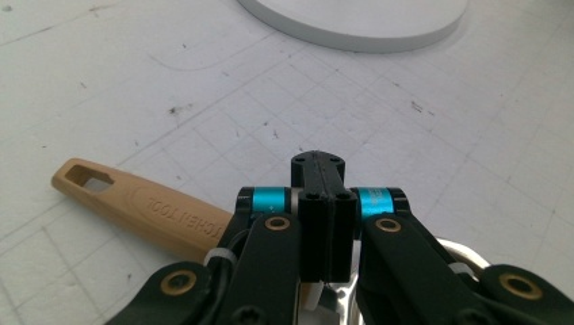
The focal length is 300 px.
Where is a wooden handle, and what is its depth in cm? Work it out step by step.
Position in the image: (180, 222)
Edge pixels: (128, 228), (148, 182)
Size in the image = sqrt((148 - 128)^2 + (228 - 182)^2) = 50 px
Real size: about 2.0 cm
Depth = focal length * real size / size in the image = 300 * 2.0 / 50 = 12.0 cm
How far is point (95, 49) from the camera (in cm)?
18.8
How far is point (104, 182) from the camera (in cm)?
13.3
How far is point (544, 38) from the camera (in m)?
0.245
